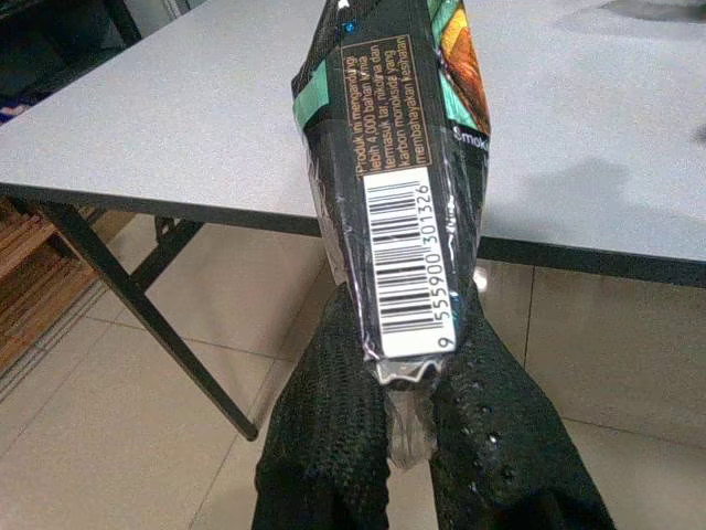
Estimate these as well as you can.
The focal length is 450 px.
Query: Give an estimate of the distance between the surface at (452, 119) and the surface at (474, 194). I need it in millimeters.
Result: 14mm
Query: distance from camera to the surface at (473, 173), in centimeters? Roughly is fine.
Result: 7cm
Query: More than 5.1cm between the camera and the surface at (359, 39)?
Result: yes
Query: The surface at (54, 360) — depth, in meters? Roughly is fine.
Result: 1.12m
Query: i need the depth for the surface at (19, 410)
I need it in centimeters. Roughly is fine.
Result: 104cm
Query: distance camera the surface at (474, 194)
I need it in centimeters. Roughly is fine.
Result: 7cm
